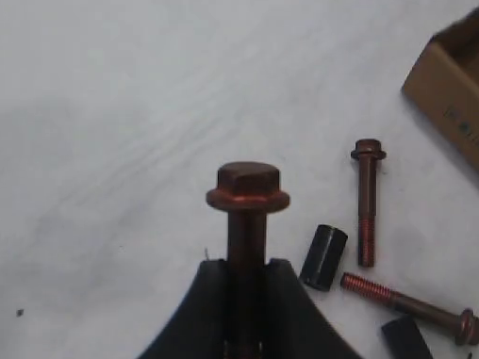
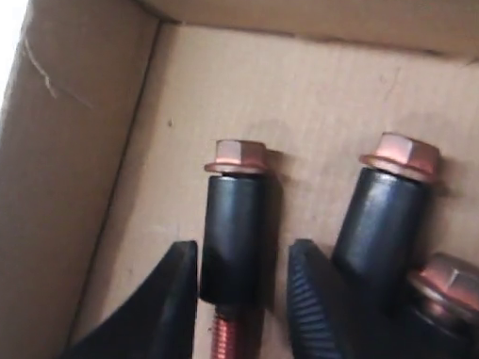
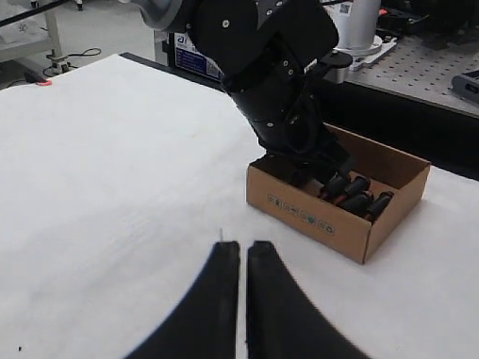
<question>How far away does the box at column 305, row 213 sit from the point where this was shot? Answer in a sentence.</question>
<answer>That's 0.476 meters.</answer>
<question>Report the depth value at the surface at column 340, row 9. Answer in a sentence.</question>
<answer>The depth is 0.729 meters.</answer>
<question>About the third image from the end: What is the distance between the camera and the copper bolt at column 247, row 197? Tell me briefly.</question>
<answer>Close to 0.098 meters.</answer>
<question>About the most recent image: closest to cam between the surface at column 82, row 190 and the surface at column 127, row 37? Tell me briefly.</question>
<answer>Closer: the surface at column 82, row 190</answer>
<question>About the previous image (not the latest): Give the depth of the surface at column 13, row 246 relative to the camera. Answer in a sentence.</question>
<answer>That's 0.120 meters.</answer>
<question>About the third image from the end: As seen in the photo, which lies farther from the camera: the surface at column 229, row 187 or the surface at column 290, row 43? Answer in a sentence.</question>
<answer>The farther one is the surface at column 290, row 43.</answer>
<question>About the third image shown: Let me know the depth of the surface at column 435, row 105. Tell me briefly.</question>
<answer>Estimated at 0.634 meters.</answer>
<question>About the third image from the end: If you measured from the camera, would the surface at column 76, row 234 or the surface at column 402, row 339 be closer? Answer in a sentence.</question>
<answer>The nearer one is the surface at column 402, row 339.</answer>
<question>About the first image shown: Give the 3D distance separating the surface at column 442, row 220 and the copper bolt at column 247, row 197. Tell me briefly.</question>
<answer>About 0.208 meters apart.</answer>
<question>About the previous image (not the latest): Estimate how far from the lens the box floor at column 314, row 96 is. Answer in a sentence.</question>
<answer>The depth is 0.129 meters.</answer>
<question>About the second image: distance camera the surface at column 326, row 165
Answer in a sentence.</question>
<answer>It's roughly 0.127 meters from the lens.</answer>
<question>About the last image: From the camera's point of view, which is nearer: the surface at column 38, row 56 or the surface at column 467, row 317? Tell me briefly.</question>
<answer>Looks like the surface at column 467, row 317.</answer>
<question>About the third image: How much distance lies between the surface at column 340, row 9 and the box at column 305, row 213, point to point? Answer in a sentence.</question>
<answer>They're about 0.412 meters apart.</answer>
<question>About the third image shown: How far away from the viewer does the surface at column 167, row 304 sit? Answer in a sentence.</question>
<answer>That's 0.411 meters.</answer>
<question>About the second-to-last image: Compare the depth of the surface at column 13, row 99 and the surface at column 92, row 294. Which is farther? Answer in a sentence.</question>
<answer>I think the surface at column 92, row 294.</answer>
